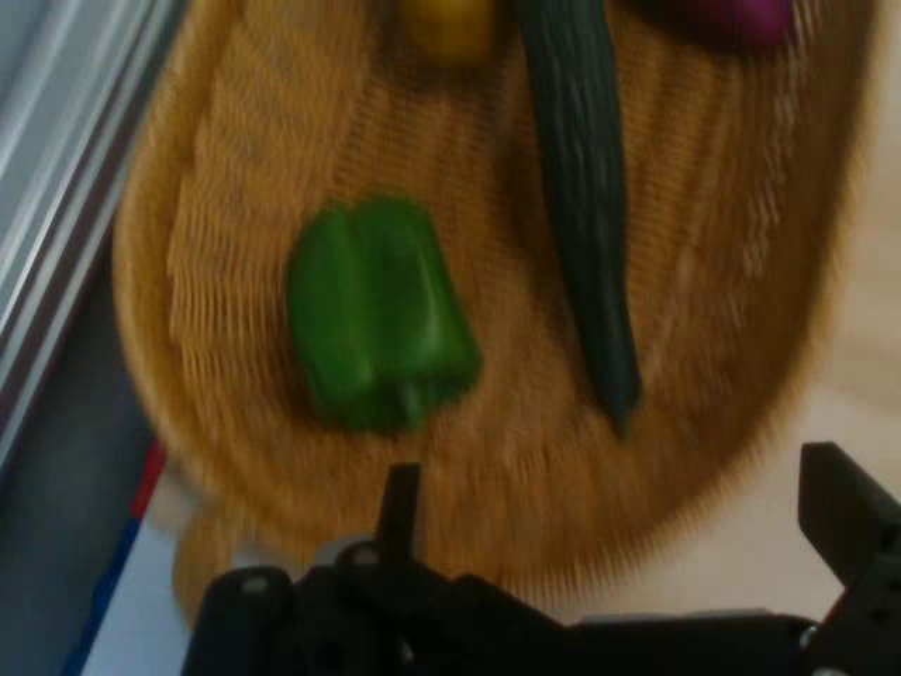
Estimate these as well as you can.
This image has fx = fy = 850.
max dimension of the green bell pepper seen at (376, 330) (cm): 9.3
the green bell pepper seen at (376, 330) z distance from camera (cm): 31.8
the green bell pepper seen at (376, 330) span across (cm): 6.5
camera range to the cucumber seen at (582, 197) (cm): 32.7
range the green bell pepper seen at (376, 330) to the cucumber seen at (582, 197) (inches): 3.7
